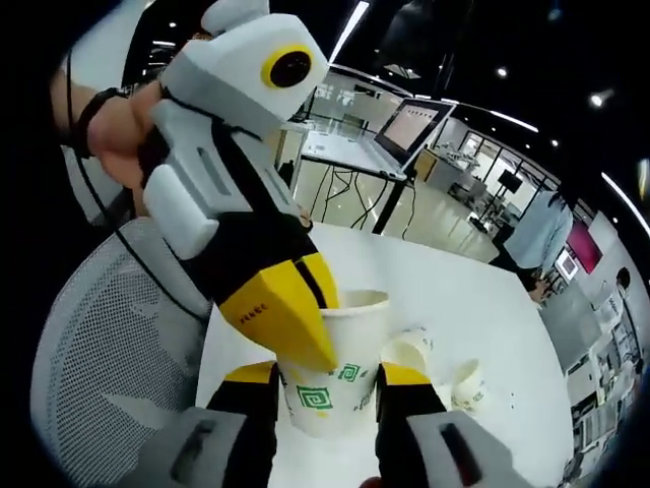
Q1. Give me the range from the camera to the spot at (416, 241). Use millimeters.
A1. It's roughly 2127 mm from the lens.

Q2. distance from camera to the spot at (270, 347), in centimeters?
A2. The camera is 7.5 cm from the spot at (270, 347).

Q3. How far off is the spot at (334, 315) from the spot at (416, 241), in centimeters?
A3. roughly 226.3 cm

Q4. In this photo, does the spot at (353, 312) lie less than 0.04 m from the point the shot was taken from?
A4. No.

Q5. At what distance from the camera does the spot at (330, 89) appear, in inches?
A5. 177.1 in.

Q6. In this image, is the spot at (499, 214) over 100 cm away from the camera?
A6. Yes.

